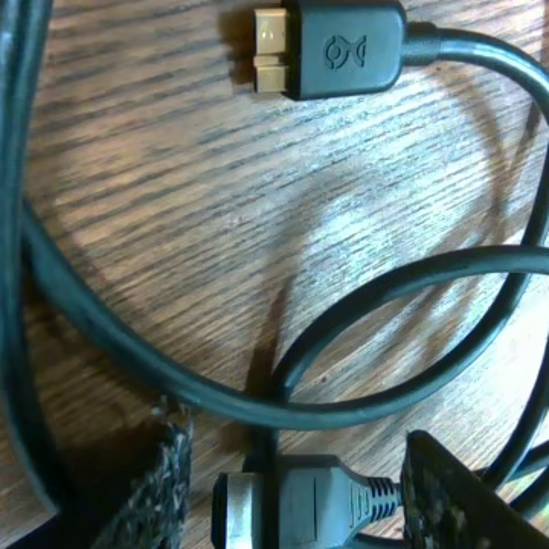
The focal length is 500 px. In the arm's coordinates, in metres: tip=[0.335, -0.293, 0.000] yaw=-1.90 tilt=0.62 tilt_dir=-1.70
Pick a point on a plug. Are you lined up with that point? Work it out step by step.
Plug: pixel (293, 504)
Spot straight below the gripper: (296, 450)
Error right in the image ≈ -0.004 m
Error up in the image ≈ -0.008 m
Image right, in the arm's axes = (cos(yaw), sin(yaw)) = (cos(-1.90), sin(-1.90)) = (-0.323, -0.946)
Image up, in the arm's axes = (-sin(yaw), cos(yaw)) = (0.946, -0.323)
Move = error right × image right + error up × image up = -0.004 × (-0.323, -0.946) + (-0.008) × (0.946, -0.323) = (-0.006, 0.006) m
Goal = tip + move = (0.335, -0.293) + (-0.006, 0.006) = (0.329, -0.287) m
Length of the move = √((-0.006)² + 0.006²) = 0.008 m
Lined up (within 0.02 m)? 0.008 < 0.02, so yes
